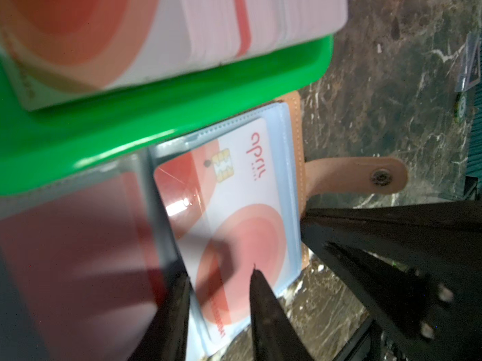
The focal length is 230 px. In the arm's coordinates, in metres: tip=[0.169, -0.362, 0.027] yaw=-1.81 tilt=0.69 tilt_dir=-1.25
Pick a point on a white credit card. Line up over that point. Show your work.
White credit card: pixel (236, 224)
Going straight down, the gripper lands at: (213, 278)
Gap right in the picture ≈ 0.012 m
Gap up in the picture ≈ 0.020 m
Picture right, in the arm's axes = (cos(yaw), sin(yaw)) = (cos(-1.81), sin(-1.81)) = (-0.237, -0.972)
Picture up, in the arm's axes = (-sin(yaw), cos(yaw)) = (0.972, -0.237)
Move = gap right × picture right + gap up × picture up = 0.012 × (-0.237, -0.972) + 0.020 × (0.972, -0.237) = (0.017, -0.016) m
New position = tip + move = (0.169, -0.362) + (0.017, -0.016) = (0.186, -0.378) m
Length of the move = √(0.017² + (-0.016)²) = 0.023 m
Lined up before moving (within 0.02 m)? 0.023 ≥ 0.02, so no
